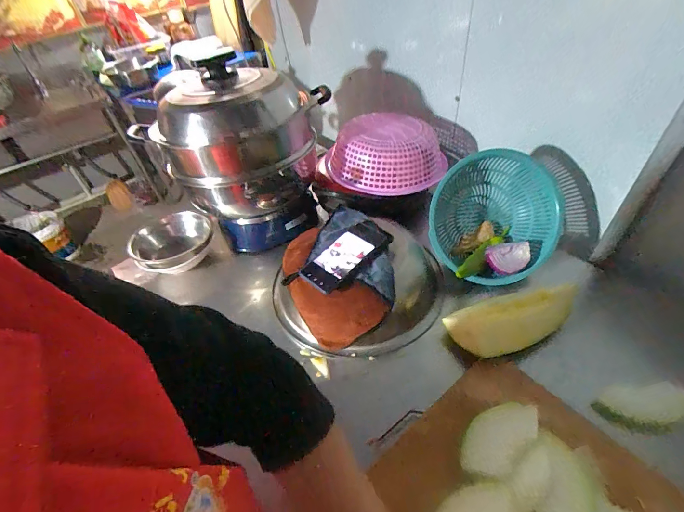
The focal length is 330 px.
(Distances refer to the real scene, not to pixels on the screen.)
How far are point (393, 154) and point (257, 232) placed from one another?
432mm

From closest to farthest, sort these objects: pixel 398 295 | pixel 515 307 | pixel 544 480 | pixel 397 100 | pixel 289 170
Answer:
pixel 544 480, pixel 515 307, pixel 398 295, pixel 289 170, pixel 397 100

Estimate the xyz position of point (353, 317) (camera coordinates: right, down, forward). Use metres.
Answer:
(0.021, 0.111, 0.605)

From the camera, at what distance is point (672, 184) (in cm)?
59.7

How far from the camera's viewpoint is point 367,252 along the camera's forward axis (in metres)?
0.63

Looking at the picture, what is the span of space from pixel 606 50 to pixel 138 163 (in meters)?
2.70

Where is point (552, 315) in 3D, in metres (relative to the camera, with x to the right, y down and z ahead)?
(0.360, 0.103, 0.572)

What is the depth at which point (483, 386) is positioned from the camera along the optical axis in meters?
0.53

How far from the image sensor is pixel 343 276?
60.7cm

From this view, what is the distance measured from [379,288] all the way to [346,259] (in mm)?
82

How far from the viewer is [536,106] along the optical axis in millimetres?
884

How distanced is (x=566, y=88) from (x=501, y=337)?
0.68 meters

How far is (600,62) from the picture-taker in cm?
75.2

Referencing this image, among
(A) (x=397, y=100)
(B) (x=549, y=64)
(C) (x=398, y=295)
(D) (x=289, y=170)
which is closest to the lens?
(C) (x=398, y=295)

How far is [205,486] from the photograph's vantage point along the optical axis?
20.9cm

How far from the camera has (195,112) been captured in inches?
26.11

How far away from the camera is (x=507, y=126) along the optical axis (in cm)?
93.7

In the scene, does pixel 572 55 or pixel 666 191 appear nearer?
pixel 666 191

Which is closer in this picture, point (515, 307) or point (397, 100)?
point (515, 307)

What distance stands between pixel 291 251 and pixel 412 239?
10.41 inches

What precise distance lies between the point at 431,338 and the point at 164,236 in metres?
0.73

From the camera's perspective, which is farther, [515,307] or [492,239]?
[492,239]

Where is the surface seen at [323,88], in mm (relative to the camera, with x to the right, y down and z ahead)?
(-44, -397, 793)
